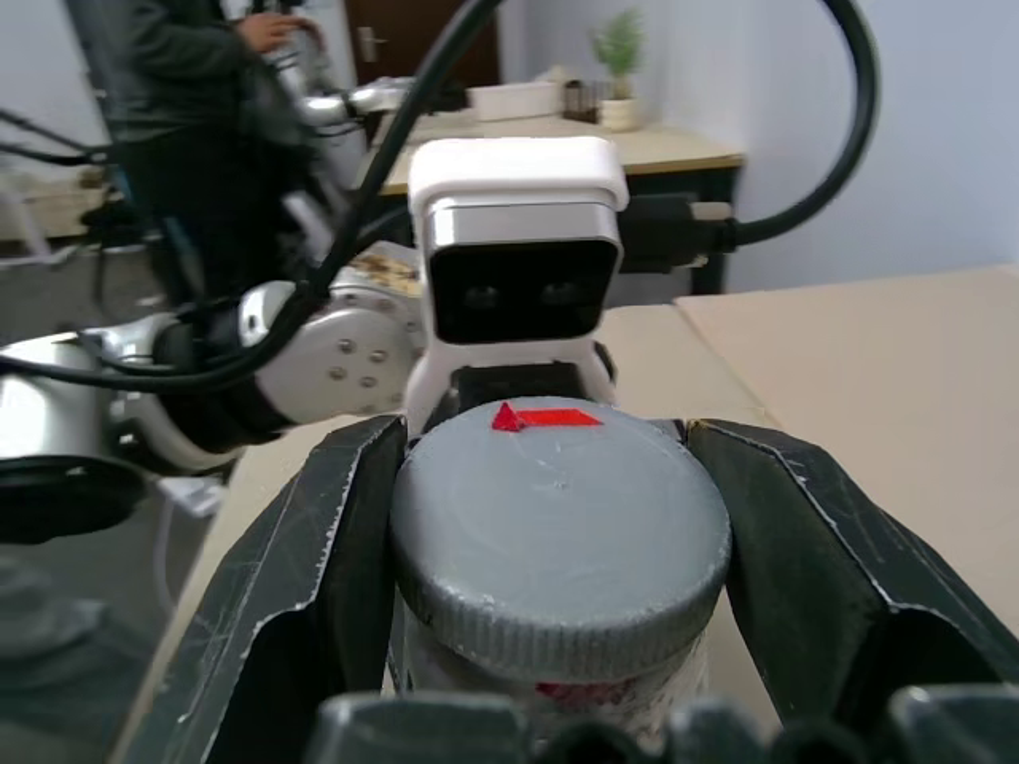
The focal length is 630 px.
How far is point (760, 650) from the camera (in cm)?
7.8
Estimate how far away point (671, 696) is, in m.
0.084
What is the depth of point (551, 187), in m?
0.136
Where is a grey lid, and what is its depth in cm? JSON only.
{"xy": [564, 549], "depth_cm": 7.9}
